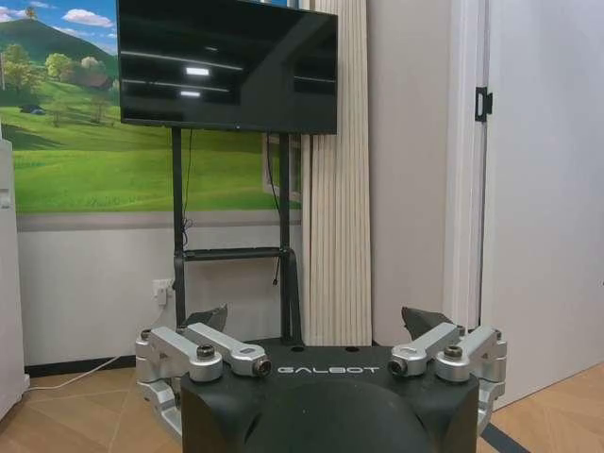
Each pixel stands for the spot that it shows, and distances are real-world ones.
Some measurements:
[request] Distance, pixel (46,62) to pixel (264,313)? Use a full sentence.
[reply] A string stretched from pixel (46,62) to pixel (264,313) would measure 1.58 metres.
[request] Would you say pixel (264,313) lies more than 1 metre from where the camera is? Reply YES or NO.
[reply] YES.
[request] Where along the depth axis is pixel (46,62), counting from the camera? Tell me briefly.
[reply] The depth of pixel (46,62) is 1.64 metres.
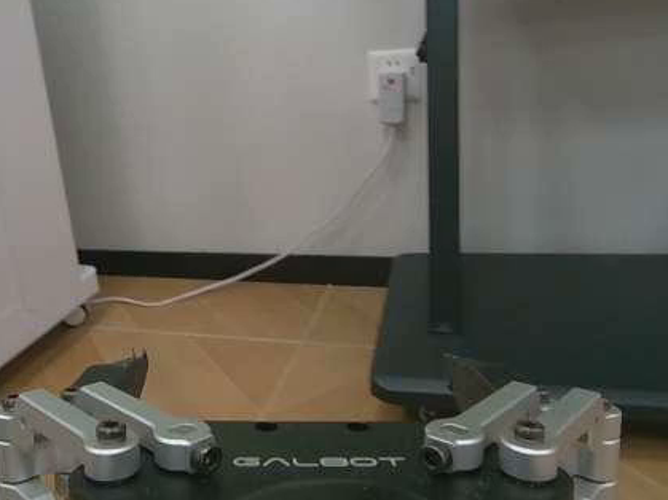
[request] Distance, pixel (662,67) to pixel (461,8)? Use a full sentence.
[reply] A string stretched from pixel (662,67) to pixel (461,8) would measure 0.32 metres.
[request] Would you say pixel (35,368) lies more than 0.7 metres from where the camera is? Reply YES or NO.
[reply] YES.
[request] Where along the depth axis is pixel (149,304), counting from the camera? Tell me briefly.
[reply] The depth of pixel (149,304) is 1.18 metres.
